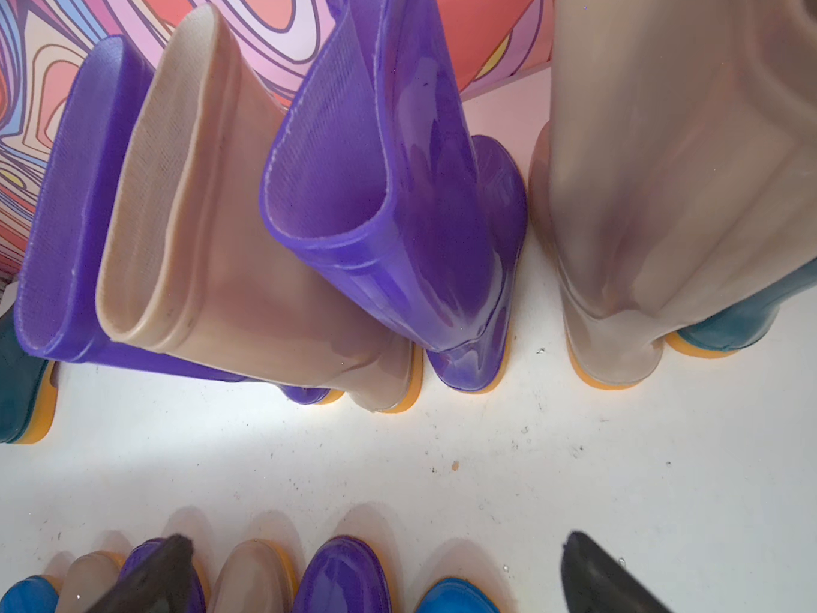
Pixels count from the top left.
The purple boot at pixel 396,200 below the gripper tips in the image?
No.

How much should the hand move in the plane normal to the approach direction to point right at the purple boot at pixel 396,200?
Aligning the claw with the purple boot at pixel 396,200 in the gripper's own frame takes 4 mm right and 67 mm up.

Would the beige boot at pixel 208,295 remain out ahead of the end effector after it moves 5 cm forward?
Yes.

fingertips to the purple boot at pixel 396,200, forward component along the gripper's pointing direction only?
Measured along the approach axis, the fingertips are short of the purple boot at pixel 396,200 by 53 mm.

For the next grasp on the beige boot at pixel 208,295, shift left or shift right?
Relative to the gripper, the beige boot at pixel 208,295 is on the left.

